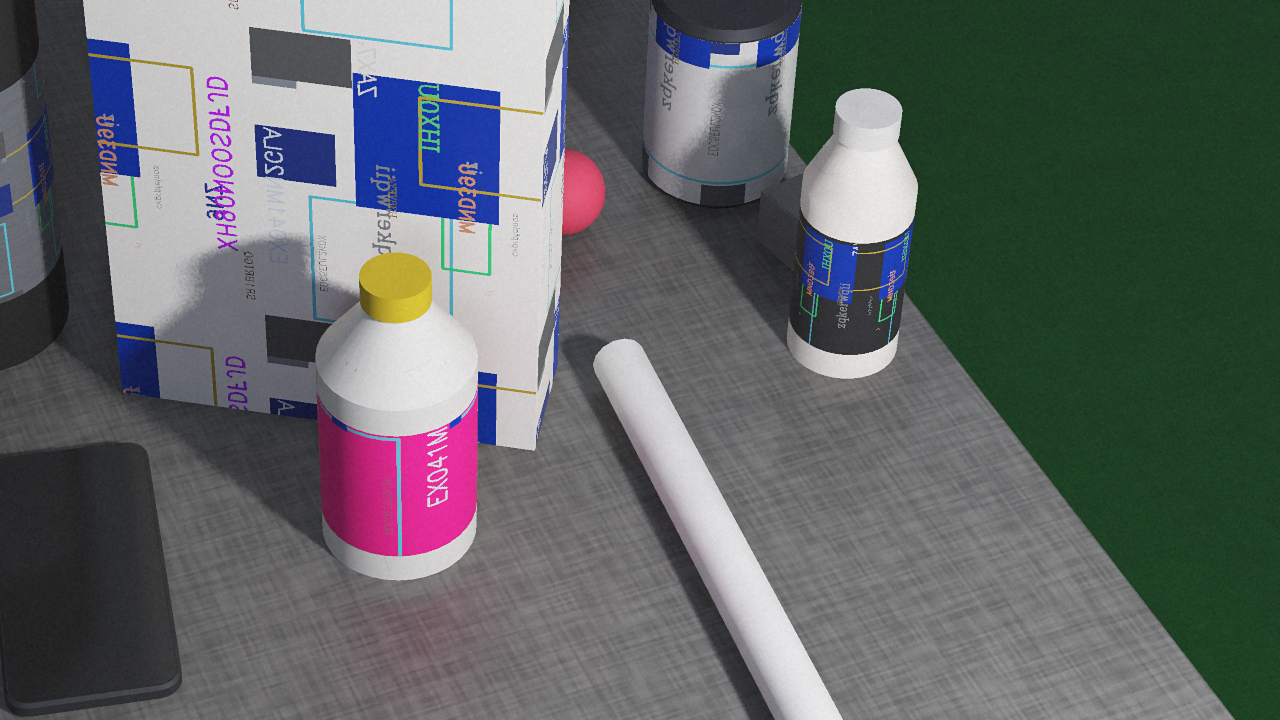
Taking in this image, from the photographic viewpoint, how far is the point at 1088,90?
10.449 feet

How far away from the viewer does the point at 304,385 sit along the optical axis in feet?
4.48

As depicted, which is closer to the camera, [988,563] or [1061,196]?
[988,563]

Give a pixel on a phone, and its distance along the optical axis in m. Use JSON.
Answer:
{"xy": [83, 582], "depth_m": 1.288}

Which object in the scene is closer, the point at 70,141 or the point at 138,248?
the point at 138,248

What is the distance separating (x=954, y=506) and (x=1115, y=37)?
6.505 feet

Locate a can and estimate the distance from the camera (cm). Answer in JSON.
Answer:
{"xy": [719, 97], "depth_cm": 145.6}

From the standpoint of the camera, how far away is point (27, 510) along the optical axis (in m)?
1.32

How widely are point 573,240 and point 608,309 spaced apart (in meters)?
0.05

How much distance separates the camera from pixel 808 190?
1364mm

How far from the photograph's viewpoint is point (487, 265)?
1301mm

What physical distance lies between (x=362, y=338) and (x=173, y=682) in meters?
0.16

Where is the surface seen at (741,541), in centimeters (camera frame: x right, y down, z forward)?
(4.4, 7.9, 130.2)

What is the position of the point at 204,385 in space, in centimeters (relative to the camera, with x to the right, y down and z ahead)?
(-20.0, 1.2, 137.7)

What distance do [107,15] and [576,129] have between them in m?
0.36

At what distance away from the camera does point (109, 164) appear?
1.30 metres

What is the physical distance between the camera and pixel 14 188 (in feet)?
4.39

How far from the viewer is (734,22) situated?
1439mm

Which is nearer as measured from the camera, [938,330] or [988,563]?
[988,563]
